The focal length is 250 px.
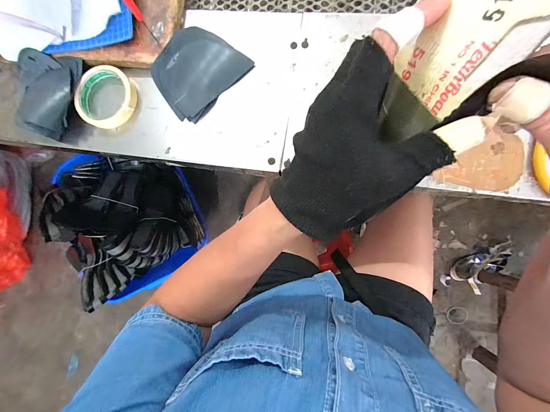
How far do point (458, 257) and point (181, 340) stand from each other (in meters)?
1.058

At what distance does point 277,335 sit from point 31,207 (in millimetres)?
1566

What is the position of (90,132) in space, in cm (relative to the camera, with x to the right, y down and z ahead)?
(-29.4, -11.6, 40.5)

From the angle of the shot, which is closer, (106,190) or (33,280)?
(106,190)

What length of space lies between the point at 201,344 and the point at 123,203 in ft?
2.357

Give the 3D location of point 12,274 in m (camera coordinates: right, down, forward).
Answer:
(-1.214, 0.317, 1.174)

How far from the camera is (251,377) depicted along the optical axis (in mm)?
174

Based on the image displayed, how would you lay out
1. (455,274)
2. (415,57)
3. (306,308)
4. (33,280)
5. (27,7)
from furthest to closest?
(33,280) > (455,274) > (27,7) > (306,308) > (415,57)

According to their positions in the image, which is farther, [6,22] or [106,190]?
[106,190]

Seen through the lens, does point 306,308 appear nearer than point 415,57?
No

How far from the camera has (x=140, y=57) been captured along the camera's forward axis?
378 millimetres

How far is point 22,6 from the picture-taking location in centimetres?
34.4

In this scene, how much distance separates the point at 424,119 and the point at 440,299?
3.490 feet

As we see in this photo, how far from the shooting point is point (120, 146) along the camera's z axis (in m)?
0.402

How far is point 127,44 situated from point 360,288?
53.4cm

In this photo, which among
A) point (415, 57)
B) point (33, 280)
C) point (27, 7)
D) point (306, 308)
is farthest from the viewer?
point (33, 280)

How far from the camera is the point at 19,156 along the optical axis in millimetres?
1178

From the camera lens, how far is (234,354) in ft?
0.595

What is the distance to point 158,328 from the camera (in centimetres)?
22.2

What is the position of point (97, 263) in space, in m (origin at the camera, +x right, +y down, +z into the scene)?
(-0.589, 0.190, 0.842)

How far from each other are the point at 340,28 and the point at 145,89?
0.302 metres

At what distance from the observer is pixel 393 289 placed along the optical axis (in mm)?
444

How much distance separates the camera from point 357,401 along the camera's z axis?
17.5cm
